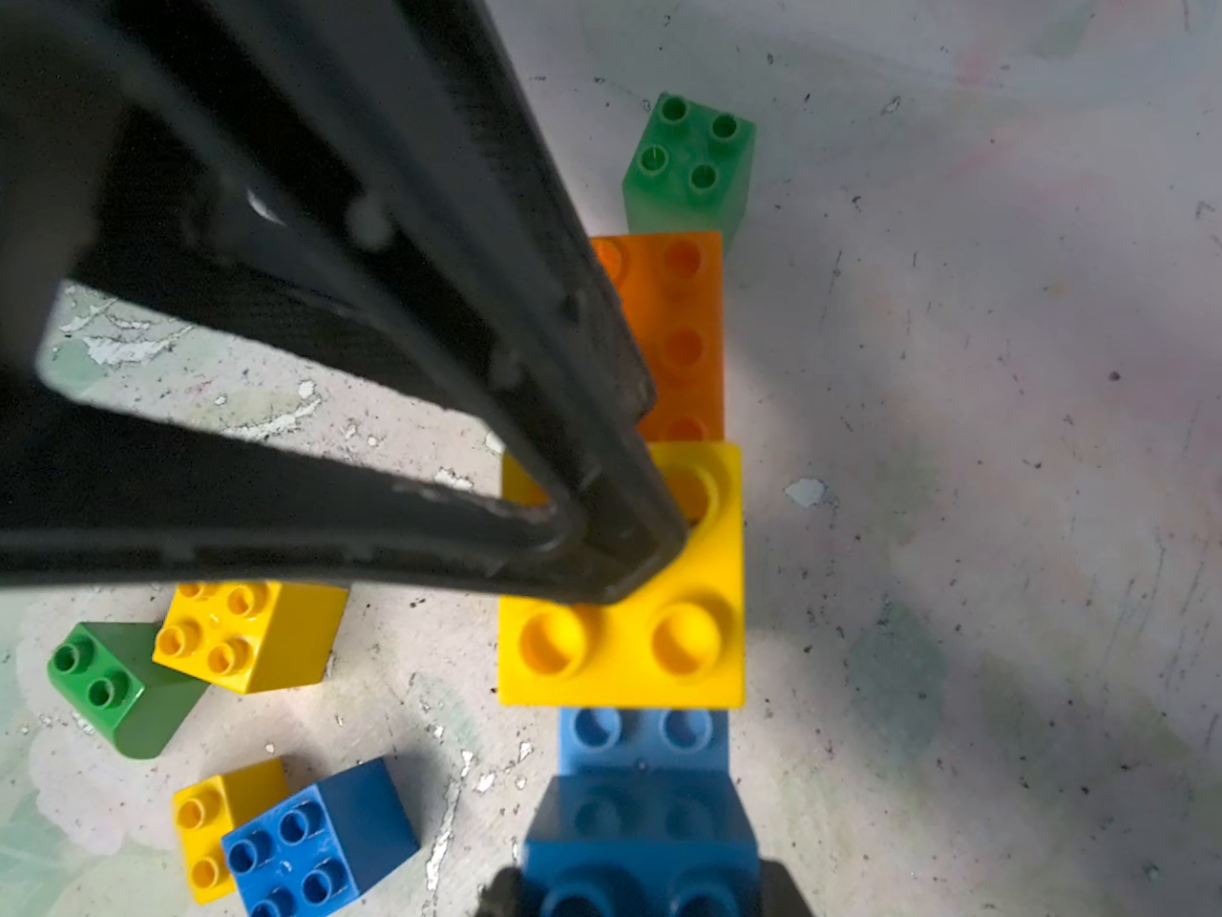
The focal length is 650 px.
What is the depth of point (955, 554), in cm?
21.2
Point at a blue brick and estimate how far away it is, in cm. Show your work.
Position in the image: (332, 840)
Opposite edges: (289, 798), (349, 902)
Size in the image = sqrt((349 - 289)**2 + (902 - 798)**2) = 120 px
Real size ~ 3.1 cm
Distance = focal length * real size / size in the image = 650 * 3.1 / 120 = 16.8 cm
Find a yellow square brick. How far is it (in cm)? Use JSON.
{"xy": [650, 652], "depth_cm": 7.8}
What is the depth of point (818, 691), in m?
0.210
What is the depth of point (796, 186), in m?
0.237
